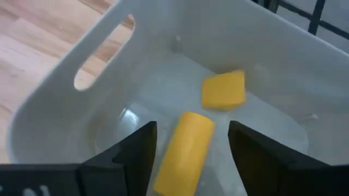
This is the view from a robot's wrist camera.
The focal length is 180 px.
Pointing the fingers straight at the yellow cube seen at (223,90) calls for a shift of 31 millimetres to the right and 9 millimetres up.
Along its own axes, the gripper should go toward the yellow bar seen at (184,144) by 5 millimetres to the left and 14 millimetres down.
The remaining forward travel before the fingers are even with the yellow cube seen at (223,90) is 53 millimetres.
The approach depth from the fingertips to the yellow bar seen at (184,144) is about 5 millimetres.
